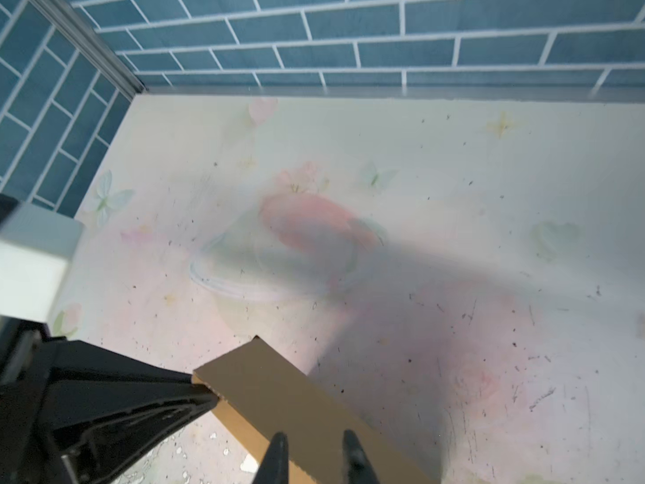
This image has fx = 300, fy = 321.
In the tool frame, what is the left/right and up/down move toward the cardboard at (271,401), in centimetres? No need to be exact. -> Shift 2 centimetres left and 5 centimetres down.
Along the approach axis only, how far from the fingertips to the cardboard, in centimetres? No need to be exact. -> Around 6 centimetres to go.
